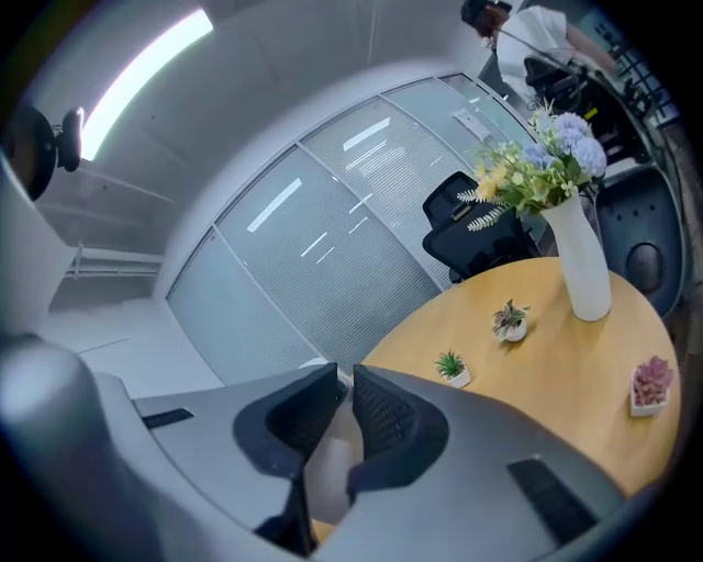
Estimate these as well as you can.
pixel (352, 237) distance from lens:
49 inches
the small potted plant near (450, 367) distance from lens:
12 inches
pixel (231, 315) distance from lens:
50 inches
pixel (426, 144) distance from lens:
48 inches
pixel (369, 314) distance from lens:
49 inches
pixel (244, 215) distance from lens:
50 inches
